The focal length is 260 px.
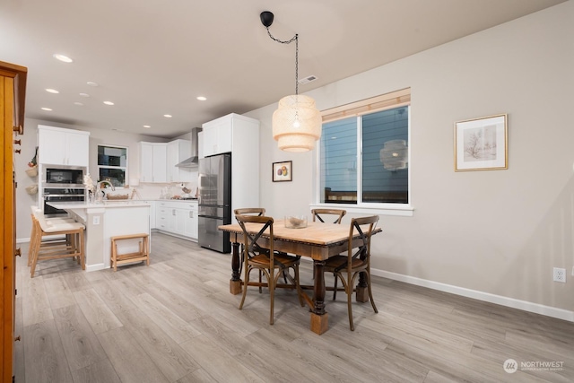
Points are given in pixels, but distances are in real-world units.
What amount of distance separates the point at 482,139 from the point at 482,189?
513mm

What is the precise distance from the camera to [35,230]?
378 centimetres

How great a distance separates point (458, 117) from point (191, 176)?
6.23m

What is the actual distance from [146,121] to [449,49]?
19.3 feet

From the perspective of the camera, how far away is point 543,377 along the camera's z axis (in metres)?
1.60

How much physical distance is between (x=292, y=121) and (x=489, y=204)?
215cm

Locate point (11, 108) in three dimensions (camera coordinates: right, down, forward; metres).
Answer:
(-1.22, -0.37, 1.15)

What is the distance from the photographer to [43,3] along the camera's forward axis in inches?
88.2

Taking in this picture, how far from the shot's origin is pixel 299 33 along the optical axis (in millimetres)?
2672

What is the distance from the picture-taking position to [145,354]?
1781mm

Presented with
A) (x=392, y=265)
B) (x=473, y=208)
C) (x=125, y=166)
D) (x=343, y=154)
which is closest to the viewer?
(x=473, y=208)

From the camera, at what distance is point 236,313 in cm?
237

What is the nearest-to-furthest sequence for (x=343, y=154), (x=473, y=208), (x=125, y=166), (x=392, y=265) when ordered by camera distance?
(x=473, y=208)
(x=392, y=265)
(x=343, y=154)
(x=125, y=166)

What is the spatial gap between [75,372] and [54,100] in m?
4.88

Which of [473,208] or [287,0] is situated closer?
[287,0]

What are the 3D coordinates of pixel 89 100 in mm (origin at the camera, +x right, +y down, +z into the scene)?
(-3443, -1593, 4520)

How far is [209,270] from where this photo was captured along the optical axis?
3664 millimetres

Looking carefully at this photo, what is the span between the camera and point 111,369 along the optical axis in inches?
64.4

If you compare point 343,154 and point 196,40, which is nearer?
point 196,40

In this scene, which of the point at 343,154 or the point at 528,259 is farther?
the point at 343,154

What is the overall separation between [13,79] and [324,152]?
3626mm

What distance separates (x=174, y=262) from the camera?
4.07 m

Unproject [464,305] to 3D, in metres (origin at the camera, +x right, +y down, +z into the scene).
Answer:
(1.74, 1.12, 2.55)
